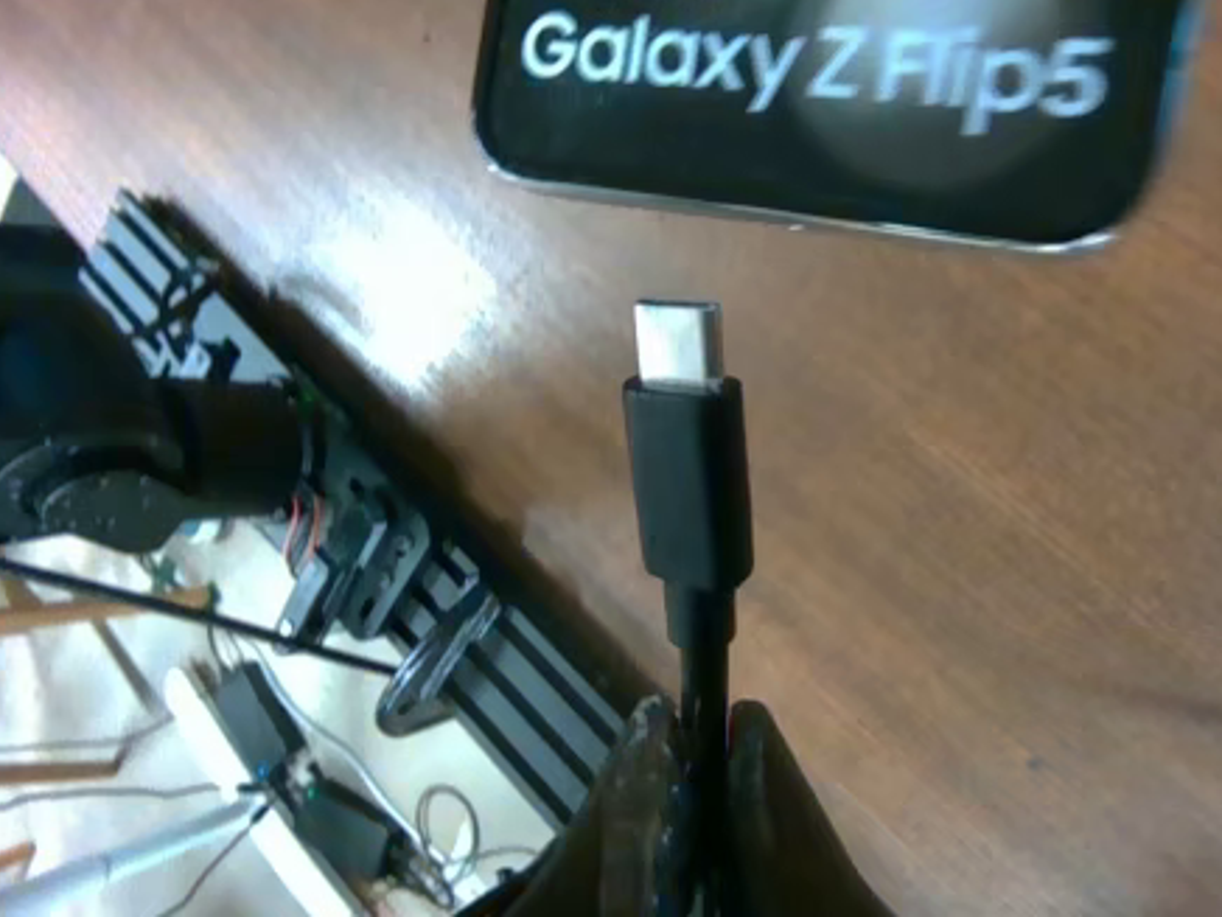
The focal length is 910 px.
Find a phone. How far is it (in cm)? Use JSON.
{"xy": [895, 71], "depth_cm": 8.4}
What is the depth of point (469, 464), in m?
0.414
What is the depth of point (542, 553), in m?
0.395
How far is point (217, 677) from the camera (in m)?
1.587
